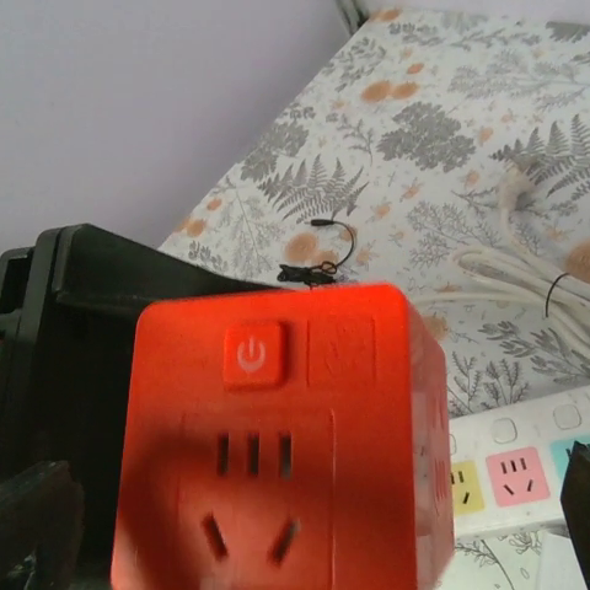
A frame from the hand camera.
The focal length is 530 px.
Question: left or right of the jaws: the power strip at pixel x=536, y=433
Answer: right

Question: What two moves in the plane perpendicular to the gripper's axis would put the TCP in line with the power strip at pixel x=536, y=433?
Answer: 13.6 cm right / 15.9 cm down

